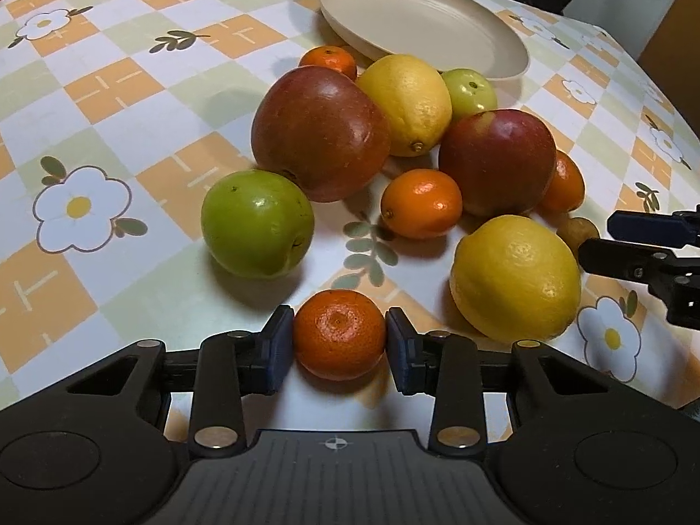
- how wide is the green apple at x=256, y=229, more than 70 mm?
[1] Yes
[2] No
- [2] No
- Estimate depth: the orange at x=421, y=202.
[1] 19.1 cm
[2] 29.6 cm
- [1] 19.1 cm
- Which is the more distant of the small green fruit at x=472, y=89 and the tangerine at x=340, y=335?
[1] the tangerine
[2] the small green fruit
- [2] the small green fruit
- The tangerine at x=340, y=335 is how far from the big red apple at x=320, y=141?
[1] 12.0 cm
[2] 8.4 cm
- [2] 8.4 cm
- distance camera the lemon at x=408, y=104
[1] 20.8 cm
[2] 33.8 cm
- [1] 20.8 cm
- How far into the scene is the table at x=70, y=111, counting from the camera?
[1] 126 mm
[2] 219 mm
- [2] 219 mm
